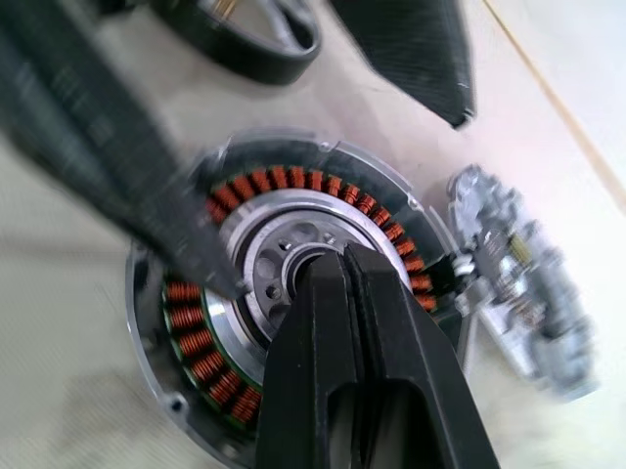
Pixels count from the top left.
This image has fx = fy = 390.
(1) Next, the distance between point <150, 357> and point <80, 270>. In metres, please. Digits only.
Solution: 0.032
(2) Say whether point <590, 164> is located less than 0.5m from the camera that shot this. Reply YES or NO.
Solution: YES
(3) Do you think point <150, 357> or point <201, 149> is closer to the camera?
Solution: point <150, 357>
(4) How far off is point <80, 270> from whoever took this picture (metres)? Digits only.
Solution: 0.101
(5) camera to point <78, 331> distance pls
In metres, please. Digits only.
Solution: 0.097
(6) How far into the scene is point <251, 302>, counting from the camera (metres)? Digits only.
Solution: 0.100
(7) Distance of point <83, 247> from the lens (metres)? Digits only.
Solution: 0.103
